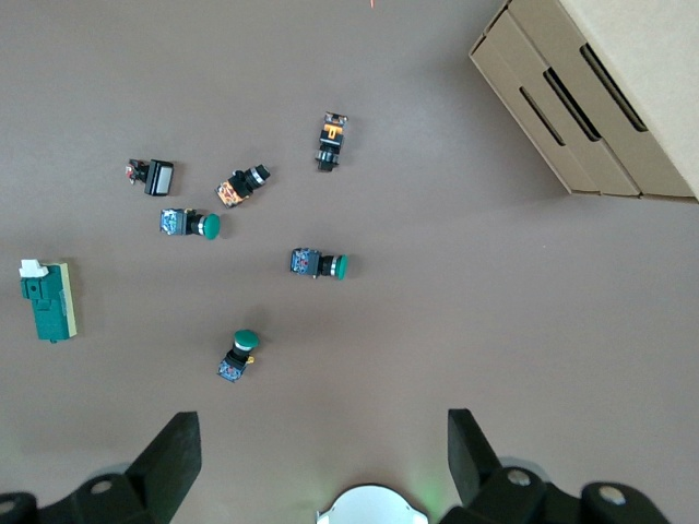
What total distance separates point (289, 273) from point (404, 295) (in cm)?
17.6

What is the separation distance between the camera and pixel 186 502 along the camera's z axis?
2.410ft

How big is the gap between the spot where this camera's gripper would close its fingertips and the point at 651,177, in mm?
388

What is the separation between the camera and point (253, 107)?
0.597 metres

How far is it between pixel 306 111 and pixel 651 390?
66.5cm

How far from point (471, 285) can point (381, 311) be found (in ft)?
0.456

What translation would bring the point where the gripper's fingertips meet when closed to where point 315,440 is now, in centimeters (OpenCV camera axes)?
(-5.0, 23.2, 53.1)

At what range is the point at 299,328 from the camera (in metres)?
0.658

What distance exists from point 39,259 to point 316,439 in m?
0.528

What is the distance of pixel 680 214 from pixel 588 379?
0.272m

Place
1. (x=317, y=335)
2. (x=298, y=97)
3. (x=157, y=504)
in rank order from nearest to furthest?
(x=157, y=504) → (x=298, y=97) → (x=317, y=335)

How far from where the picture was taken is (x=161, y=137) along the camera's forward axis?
61.3cm

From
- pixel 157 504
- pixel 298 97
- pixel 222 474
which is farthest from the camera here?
pixel 222 474

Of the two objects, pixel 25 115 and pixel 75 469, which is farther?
pixel 75 469

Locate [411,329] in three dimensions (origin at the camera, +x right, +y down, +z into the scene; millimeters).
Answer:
(90, 100, 647)

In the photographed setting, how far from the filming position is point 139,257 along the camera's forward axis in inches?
25.67

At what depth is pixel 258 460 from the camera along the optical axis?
709 mm

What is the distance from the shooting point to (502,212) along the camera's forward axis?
1.980ft

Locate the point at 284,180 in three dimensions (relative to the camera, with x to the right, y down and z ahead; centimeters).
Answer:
(-9.8, -12.1, 61.5)

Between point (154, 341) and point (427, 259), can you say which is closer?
point (427, 259)

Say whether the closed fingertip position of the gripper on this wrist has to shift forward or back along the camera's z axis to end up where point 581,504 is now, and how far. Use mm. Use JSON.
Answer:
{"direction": "back", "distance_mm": 65}

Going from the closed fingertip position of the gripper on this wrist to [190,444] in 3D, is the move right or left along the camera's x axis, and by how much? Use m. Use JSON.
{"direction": "left", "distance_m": 0.043}

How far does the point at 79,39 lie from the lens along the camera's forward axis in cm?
59.4

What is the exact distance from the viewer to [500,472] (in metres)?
0.109

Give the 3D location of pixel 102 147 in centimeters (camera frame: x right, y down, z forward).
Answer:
(-37.1, -17.2, 62.2)

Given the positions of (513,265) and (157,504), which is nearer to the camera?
(157,504)

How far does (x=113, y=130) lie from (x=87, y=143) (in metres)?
0.045
